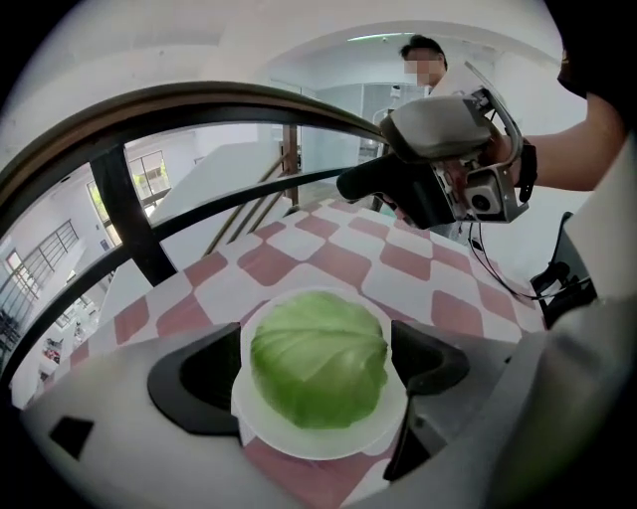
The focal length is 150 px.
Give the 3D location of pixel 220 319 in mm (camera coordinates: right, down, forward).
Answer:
(-115, 79, 150)

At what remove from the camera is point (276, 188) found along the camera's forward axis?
0.393m

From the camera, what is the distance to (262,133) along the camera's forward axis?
88.72 inches

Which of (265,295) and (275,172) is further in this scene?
(275,172)

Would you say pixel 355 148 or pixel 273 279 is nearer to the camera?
pixel 273 279

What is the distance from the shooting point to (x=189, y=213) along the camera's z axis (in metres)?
0.243

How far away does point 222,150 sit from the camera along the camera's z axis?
1261 mm

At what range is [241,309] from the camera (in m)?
0.163

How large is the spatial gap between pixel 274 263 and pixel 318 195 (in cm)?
267.7

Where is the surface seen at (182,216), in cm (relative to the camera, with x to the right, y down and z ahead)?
(-26.8, -7.3, 23.4)

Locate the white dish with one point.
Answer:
[318,450]

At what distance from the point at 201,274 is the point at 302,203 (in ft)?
7.840

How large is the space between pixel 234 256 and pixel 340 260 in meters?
0.177

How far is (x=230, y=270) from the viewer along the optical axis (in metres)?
0.211

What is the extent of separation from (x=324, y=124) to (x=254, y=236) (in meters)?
0.423

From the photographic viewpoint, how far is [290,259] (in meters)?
0.231

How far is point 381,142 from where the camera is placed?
0.792 m
